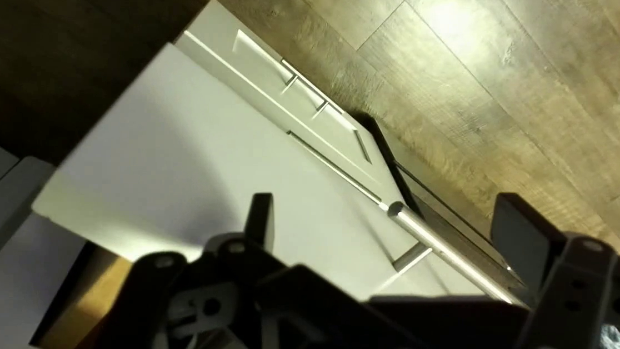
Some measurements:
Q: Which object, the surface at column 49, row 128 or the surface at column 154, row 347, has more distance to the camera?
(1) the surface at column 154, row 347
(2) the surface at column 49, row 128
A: (2) the surface at column 49, row 128
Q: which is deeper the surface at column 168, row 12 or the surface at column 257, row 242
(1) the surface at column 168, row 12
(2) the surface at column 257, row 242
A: (1) the surface at column 168, row 12
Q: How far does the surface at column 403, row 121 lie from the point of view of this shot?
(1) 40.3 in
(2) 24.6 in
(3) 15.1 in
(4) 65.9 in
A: (1) 40.3 in
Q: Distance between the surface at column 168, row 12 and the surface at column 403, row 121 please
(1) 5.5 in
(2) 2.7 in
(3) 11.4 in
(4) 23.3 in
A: (4) 23.3 in
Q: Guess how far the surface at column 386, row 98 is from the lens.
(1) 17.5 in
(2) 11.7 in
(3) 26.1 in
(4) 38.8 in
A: (4) 38.8 in
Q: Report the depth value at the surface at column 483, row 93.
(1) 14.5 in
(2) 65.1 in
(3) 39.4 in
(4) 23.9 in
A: (3) 39.4 in
